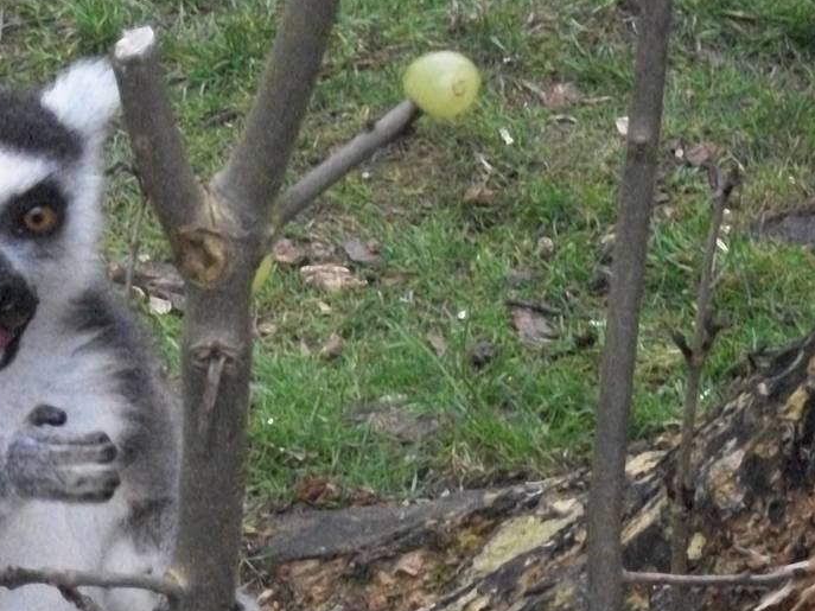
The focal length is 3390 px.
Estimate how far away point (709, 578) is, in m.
1.326
